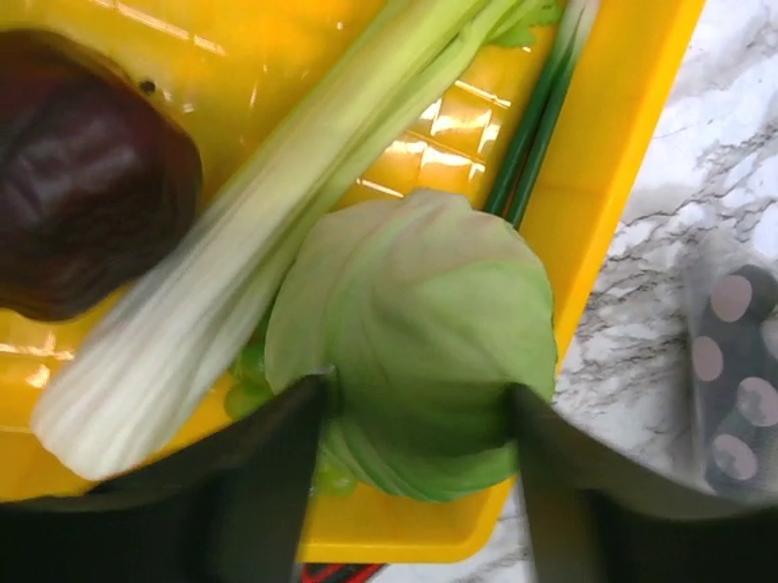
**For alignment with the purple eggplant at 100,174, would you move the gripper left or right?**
left

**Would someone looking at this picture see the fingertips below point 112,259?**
yes

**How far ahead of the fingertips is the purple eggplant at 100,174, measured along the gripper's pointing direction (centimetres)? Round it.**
around 5 centimetres

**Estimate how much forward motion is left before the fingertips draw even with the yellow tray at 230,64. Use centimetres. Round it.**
around 13 centimetres

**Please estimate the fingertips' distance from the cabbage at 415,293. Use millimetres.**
around 30 millimetres

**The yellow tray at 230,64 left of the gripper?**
yes

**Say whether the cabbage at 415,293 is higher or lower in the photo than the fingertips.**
higher

